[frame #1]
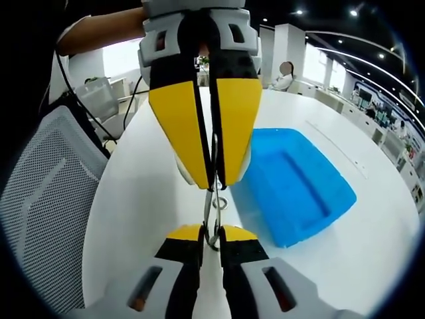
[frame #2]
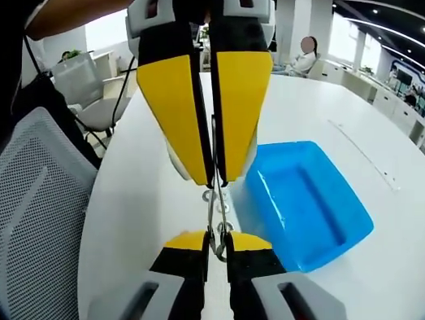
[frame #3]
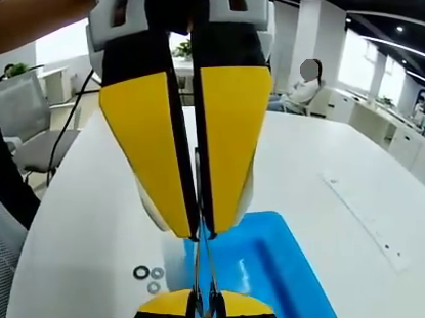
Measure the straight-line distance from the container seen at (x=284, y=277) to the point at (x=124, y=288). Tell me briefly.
185 millimeters or so.

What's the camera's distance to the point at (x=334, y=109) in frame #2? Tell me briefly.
I'd estimate 481 millimeters.

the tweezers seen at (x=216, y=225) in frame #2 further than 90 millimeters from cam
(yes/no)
Yes.

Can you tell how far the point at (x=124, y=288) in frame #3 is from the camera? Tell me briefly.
Maybe 192 millimeters.

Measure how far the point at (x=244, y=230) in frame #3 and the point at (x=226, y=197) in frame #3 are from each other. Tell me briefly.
They're about 220 millimeters apart.

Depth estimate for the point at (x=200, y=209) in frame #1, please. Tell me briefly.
Estimated at 163 millimeters.

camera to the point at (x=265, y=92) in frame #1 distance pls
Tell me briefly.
It's 691 millimeters away.

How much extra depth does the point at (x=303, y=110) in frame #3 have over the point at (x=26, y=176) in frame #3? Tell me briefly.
I'd say 1136 millimeters.

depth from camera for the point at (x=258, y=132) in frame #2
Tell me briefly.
Roughly 349 millimeters from the viewpoint.

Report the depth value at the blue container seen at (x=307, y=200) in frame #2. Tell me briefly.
That's 217 millimeters.

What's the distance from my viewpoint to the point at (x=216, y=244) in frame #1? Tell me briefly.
The camera is 129 millimeters from the point at (x=216, y=244) in frame #1.

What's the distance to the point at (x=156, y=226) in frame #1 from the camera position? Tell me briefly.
Looks like 140 millimeters.

